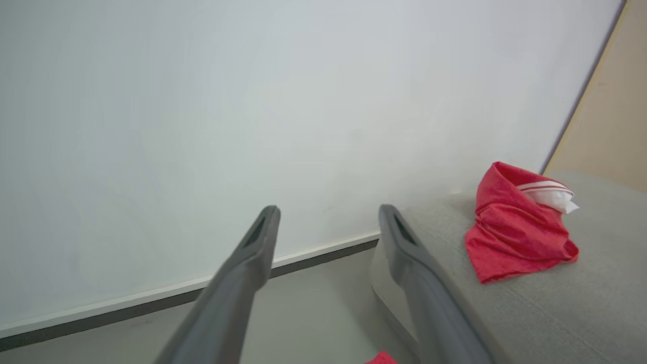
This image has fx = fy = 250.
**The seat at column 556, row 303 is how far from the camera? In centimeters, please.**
34.1 centimeters

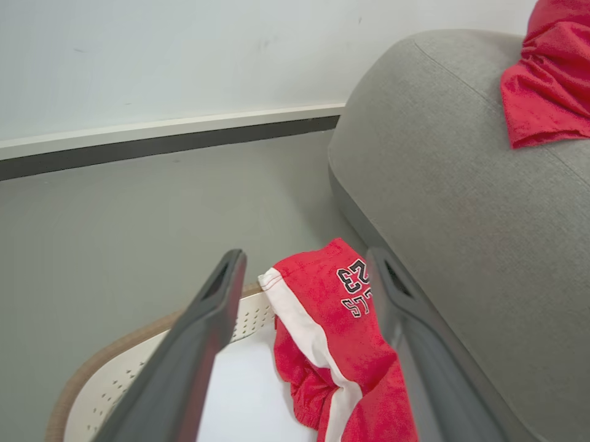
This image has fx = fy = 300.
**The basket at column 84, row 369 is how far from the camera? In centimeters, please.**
22.9 centimeters

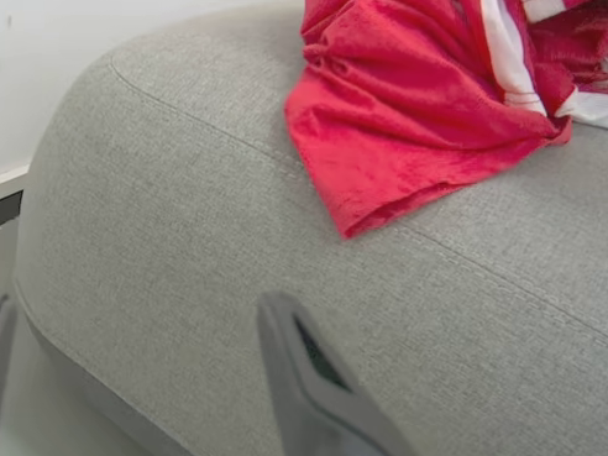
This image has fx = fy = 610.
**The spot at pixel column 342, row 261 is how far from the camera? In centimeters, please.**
34.7 centimeters

